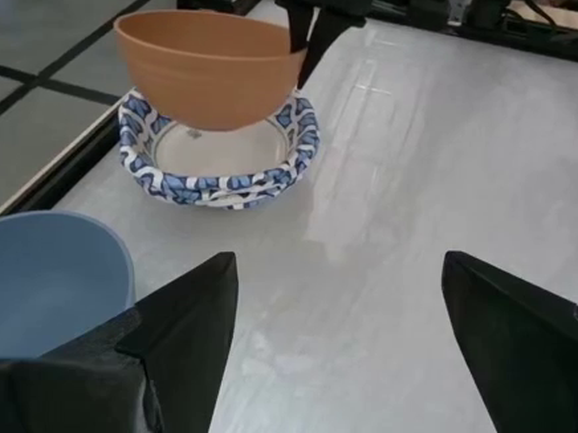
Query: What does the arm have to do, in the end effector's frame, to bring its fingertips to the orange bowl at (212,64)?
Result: 0.074 metres left, 0.041 metres up and 0.222 metres forward.
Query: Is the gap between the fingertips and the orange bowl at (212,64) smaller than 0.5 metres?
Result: Yes.
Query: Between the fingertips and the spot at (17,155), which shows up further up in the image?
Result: The spot at (17,155).
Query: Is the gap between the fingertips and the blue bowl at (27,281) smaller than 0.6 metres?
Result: Yes.
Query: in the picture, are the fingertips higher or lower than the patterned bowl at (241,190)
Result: Lower.
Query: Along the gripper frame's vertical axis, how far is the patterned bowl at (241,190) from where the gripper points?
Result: 0.063 metres down.
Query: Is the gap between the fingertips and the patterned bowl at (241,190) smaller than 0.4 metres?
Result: Yes.
